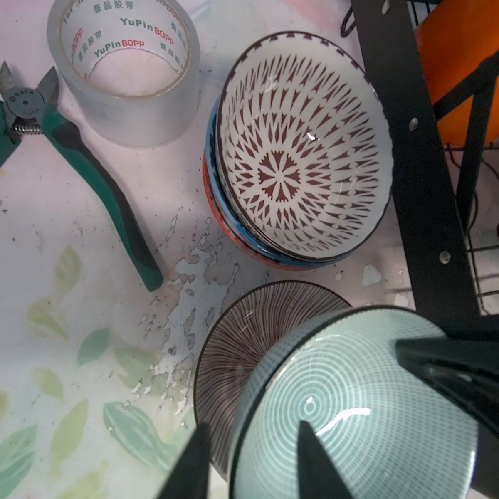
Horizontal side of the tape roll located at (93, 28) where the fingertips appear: right
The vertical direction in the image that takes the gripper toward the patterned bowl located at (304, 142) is up.
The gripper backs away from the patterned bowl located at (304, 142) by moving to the left.
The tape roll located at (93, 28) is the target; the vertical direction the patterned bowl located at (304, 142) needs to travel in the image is up.
